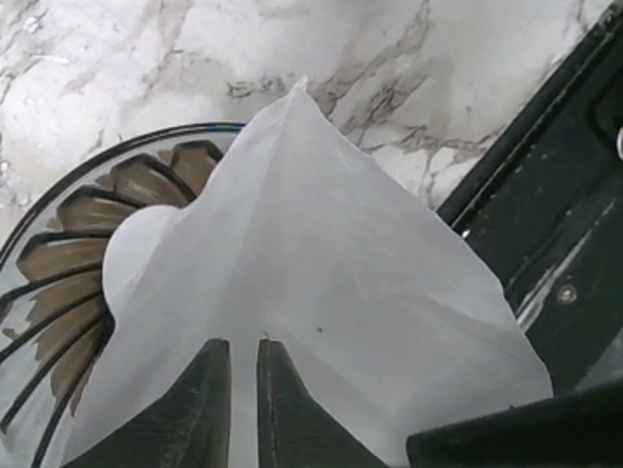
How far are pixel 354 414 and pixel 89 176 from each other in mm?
83

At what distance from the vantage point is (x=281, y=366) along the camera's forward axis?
12.3cm

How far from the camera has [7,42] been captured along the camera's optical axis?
31.5cm

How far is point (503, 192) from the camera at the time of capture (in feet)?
1.302

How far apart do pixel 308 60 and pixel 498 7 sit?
11.2 centimetres

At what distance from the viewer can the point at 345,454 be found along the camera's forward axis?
83mm

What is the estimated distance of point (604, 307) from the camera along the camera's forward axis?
0.418 m

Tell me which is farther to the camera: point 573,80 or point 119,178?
point 573,80

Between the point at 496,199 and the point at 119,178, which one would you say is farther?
the point at 496,199

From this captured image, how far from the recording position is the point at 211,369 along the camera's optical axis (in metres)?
0.121

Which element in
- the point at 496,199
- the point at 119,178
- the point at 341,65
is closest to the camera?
the point at 119,178

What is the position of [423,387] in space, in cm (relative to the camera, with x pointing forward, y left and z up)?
(16.6, -2.7, -3.7)

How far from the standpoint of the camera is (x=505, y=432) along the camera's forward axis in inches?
4.98

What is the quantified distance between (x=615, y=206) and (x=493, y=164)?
82mm

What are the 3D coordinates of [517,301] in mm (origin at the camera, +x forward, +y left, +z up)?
(404, -120, -40)

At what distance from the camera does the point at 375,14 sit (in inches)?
14.33

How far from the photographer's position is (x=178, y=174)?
16.1cm

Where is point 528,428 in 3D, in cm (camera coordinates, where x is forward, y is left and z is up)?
(12.3, -3.9, -3.5)

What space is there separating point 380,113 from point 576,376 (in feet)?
0.664

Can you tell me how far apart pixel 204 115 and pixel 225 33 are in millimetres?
42

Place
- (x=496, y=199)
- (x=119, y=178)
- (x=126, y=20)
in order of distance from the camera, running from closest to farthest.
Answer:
(x=119, y=178) < (x=126, y=20) < (x=496, y=199)

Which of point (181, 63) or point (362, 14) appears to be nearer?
point (181, 63)

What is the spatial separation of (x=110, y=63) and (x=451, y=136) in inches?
7.26
